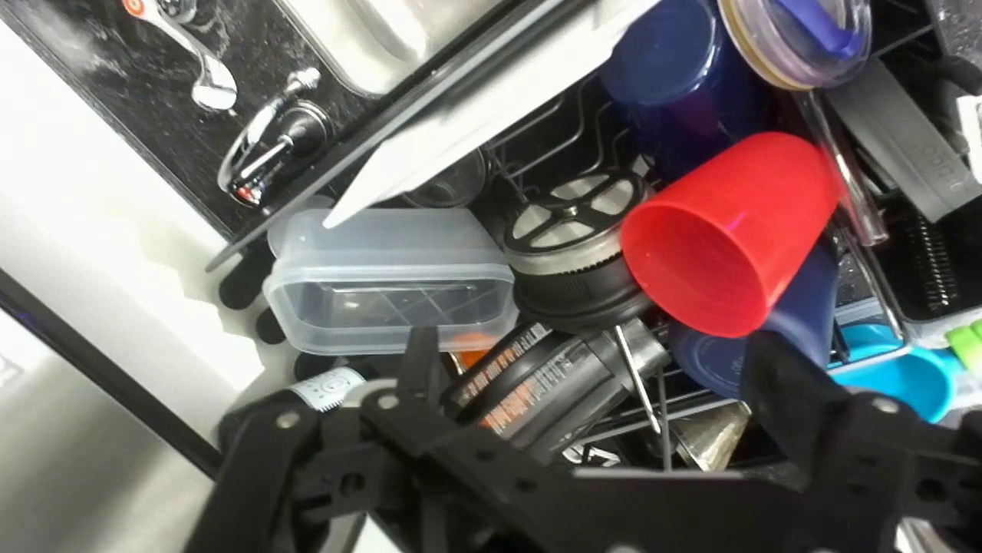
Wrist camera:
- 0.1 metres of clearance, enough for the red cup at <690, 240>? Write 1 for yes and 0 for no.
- 1
